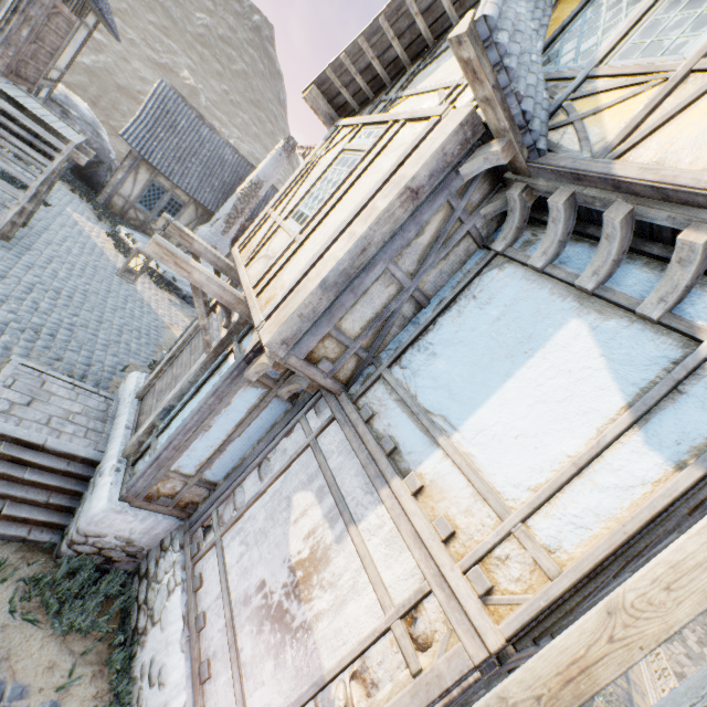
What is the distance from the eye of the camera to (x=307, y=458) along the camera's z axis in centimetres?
415

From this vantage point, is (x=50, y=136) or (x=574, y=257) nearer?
(x=574, y=257)

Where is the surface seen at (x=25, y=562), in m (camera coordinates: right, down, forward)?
(-3.95, 2.52, 4.26)

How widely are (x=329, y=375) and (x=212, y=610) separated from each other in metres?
2.97

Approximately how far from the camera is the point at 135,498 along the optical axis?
15.2 ft

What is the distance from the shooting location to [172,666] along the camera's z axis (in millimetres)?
3738

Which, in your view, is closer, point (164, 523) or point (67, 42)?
point (164, 523)

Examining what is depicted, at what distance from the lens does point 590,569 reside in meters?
2.17

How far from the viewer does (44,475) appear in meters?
4.68

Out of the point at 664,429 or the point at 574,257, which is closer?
the point at 664,429

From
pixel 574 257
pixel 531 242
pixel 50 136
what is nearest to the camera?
pixel 574 257

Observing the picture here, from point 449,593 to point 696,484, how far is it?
1.71 m

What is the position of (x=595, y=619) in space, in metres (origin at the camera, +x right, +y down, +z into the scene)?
(1.33, 1.46, 1.94)

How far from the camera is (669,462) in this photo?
219 cm

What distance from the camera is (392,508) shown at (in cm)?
314

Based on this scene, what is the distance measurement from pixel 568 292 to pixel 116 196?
1859 centimetres

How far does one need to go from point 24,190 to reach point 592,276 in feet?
53.6

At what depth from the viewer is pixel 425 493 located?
307 centimetres

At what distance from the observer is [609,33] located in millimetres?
3385

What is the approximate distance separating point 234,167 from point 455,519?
65.4 feet

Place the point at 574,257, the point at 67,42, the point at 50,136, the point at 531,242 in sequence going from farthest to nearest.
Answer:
the point at 67,42, the point at 50,136, the point at 531,242, the point at 574,257

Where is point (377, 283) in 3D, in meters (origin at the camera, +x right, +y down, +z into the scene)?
(0.25, -0.74, 3.72)

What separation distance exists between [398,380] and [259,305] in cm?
190
